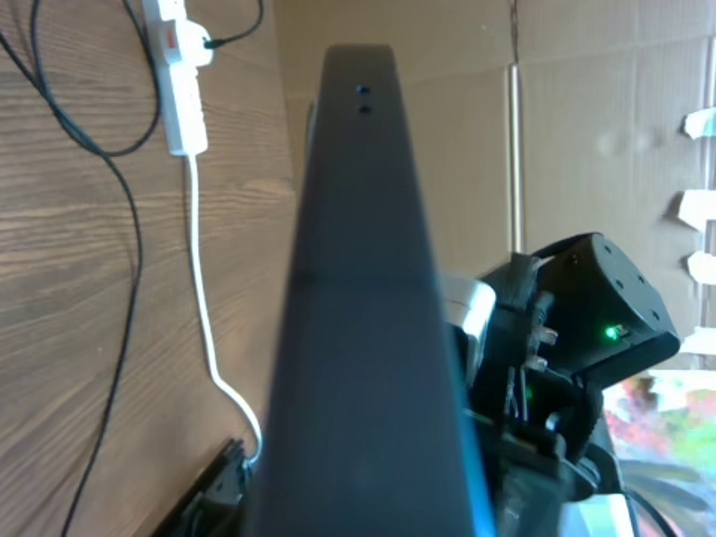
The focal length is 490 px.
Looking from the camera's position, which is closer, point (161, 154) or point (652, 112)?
point (161, 154)

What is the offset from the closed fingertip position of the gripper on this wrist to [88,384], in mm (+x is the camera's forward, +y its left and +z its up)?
(344, 247, -76)

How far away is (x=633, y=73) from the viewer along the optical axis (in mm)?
874

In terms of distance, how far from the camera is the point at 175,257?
587 mm

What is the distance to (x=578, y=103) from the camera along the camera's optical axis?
0.900m

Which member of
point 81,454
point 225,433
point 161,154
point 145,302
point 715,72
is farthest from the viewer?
point 715,72

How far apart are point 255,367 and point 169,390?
0.792 ft

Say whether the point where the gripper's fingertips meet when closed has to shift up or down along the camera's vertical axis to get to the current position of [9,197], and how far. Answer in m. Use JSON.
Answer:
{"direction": "up", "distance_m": 0.091}

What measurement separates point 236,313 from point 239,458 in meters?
0.210

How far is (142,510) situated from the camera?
19.82 inches

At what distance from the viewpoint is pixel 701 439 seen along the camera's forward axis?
38.84 inches

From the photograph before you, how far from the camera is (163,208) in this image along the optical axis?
56.7cm

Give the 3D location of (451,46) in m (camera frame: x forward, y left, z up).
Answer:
(0.916, -0.171, 0.412)

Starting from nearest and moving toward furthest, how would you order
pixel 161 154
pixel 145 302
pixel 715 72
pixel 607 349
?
pixel 607 349 → pixel 145 302 → pixel 161 154 → pixel 715 72

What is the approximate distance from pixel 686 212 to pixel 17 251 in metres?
1.009

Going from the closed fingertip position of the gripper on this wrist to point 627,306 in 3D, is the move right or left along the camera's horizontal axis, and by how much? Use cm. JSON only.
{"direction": "right", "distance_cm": 13.4}

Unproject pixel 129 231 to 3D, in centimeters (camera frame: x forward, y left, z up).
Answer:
(50.5, 24.8, 3.9)

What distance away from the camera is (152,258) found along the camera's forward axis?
0.543 m

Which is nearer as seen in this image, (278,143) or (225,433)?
(225,433)

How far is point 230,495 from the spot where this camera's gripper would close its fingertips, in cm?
62.2

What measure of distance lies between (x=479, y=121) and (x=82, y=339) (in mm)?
778

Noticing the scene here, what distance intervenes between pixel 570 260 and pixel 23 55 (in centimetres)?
44.4

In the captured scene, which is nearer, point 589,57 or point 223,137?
point 223,137

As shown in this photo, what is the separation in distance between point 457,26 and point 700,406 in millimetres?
855

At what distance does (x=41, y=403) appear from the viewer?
0.386m

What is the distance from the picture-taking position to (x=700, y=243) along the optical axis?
908mm

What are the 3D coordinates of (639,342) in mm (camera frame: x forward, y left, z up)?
(248, -137, -36)
